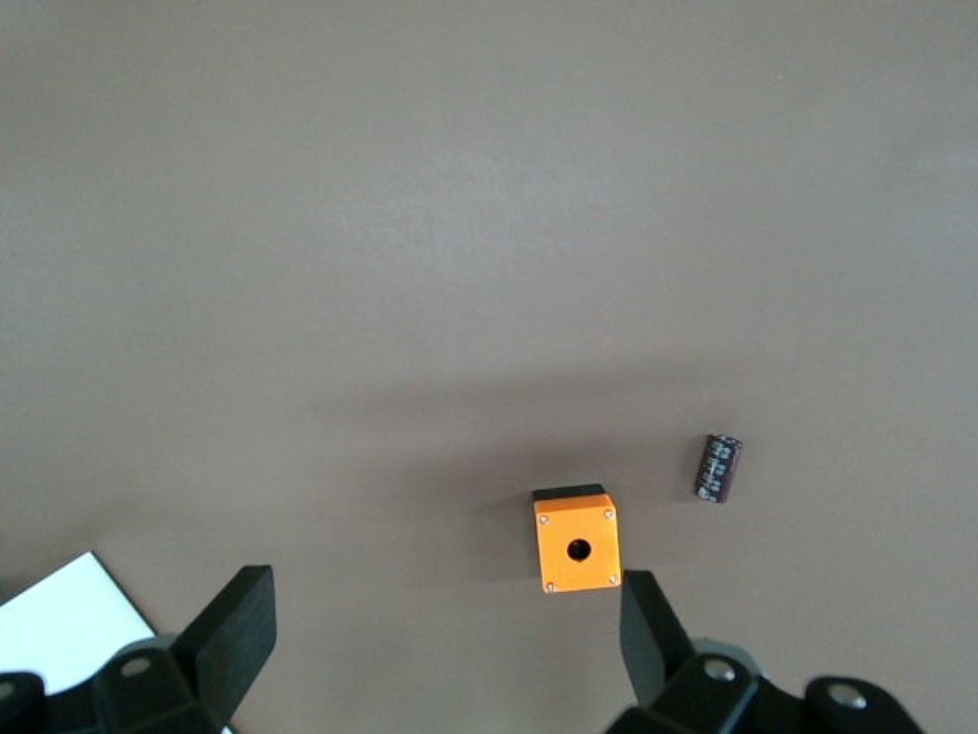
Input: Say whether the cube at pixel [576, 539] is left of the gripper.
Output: No.
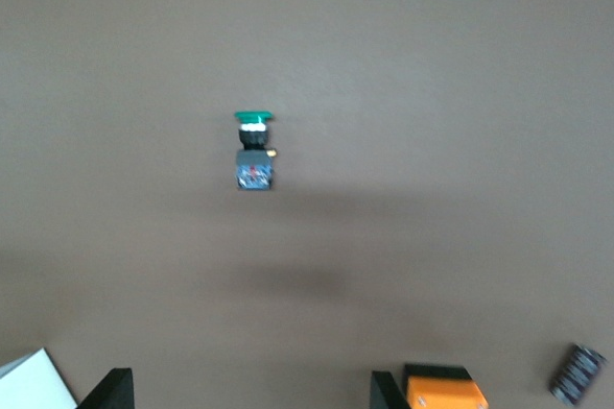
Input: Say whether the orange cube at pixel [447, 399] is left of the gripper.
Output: No.
